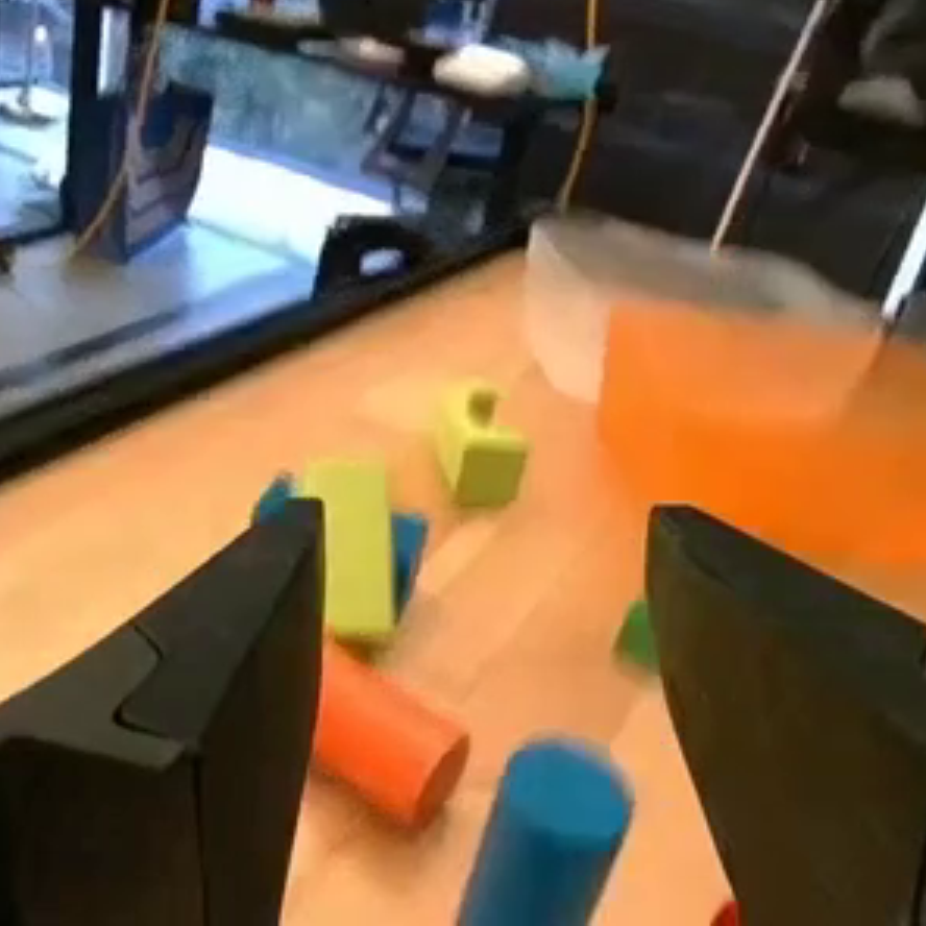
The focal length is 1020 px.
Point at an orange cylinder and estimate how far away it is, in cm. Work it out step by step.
Location: (386, 736)
Edge pixels: (344, 783), (406, 689)
Size in pixels = √((406 - 344)² + (783 - 689)²) = 113 px
True size ≈ 3.1 cm
Depth = focal length · true size / size in pixels = 1020 · 3.1 / 113 = 28.0 cm
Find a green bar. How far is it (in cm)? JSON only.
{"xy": [351, 545], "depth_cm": 32.9}
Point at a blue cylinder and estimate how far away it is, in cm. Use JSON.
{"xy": [549, 824], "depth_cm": 21.5}
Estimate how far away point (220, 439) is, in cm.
45.9
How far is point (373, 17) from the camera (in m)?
2.311
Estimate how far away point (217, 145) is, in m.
3.762
